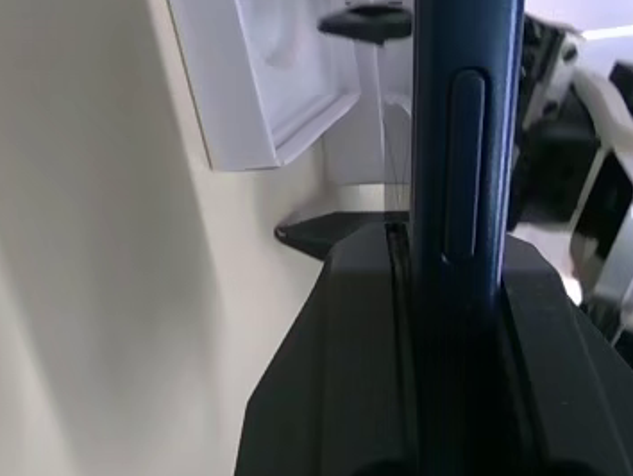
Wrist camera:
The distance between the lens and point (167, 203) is 18.0 cm.
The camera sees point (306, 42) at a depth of 26.9 cm.
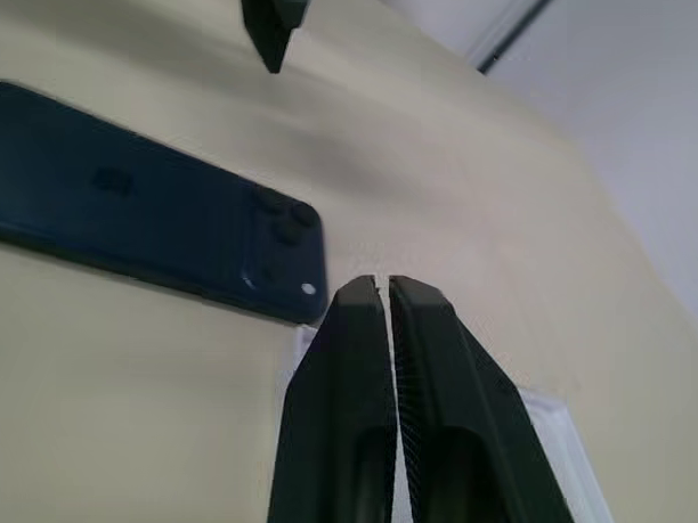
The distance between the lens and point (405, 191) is 31.6 cm.
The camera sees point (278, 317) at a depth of 18.8 cm.
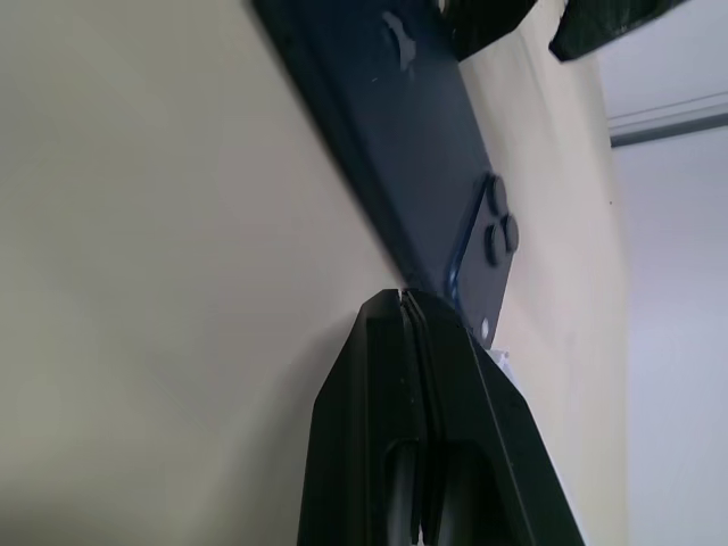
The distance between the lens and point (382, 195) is 10.7 cm.
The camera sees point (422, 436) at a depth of 5.8 cm.
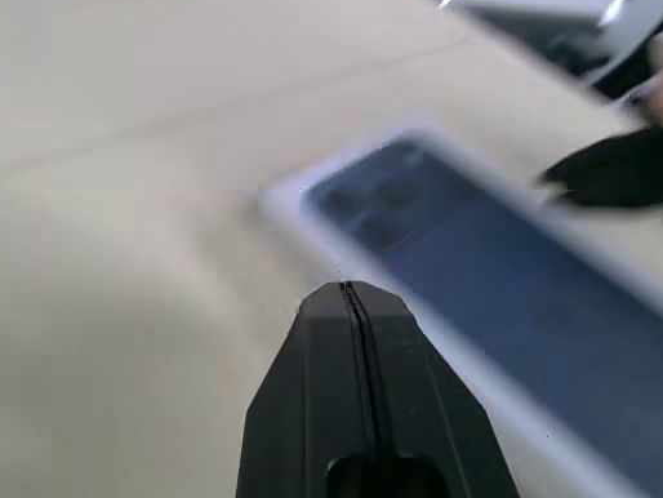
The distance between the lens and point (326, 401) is 6.3 cm.
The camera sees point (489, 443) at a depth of 6.1 cm.
